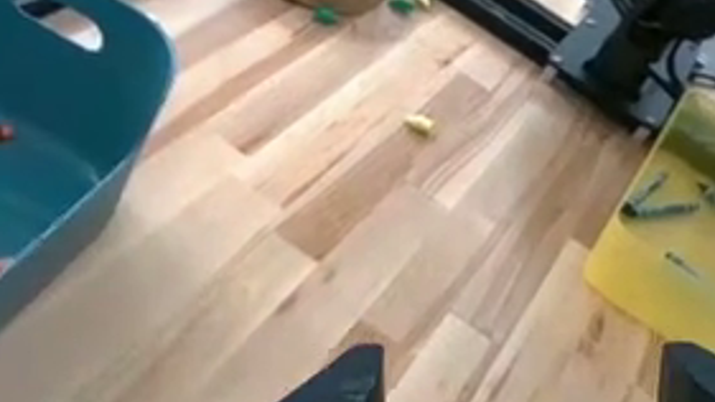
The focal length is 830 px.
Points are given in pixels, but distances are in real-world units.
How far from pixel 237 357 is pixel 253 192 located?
0.444 feet

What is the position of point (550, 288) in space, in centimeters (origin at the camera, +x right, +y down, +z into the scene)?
(14.6, 6.6, 60.5)

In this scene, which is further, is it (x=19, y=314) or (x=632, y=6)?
(x=632, y=6)

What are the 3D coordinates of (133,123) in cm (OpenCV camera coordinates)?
(-12.8, -4.4, 50.0)

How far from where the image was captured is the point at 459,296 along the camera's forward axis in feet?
1.880

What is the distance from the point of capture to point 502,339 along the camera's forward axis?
556mm

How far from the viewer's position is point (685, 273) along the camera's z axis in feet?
2.142

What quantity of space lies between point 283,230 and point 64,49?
17.2 centimetres

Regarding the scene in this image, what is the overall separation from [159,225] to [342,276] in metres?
0.120

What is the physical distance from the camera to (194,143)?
595 millimetres

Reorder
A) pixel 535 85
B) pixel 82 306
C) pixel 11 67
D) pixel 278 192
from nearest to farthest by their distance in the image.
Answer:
pixel 82 306, pixel 11 67, pixel 278 192, pixel 535 85

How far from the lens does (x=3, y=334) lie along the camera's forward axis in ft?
1.492

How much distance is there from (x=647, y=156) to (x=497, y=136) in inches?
6.44

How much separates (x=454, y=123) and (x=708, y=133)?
251 mm

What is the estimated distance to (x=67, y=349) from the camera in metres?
0.459

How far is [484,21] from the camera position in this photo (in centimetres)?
83.4

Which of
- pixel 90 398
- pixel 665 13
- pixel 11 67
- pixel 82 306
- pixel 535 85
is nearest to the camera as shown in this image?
pixel 90 398

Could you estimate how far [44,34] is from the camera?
507 mm

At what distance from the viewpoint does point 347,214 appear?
593 mm

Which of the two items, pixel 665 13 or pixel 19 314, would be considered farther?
pixel 665 13

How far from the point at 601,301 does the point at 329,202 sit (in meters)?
0.220

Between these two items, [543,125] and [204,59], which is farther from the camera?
[543,125]

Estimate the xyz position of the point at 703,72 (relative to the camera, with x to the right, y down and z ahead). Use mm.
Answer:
(380, -142, 874)
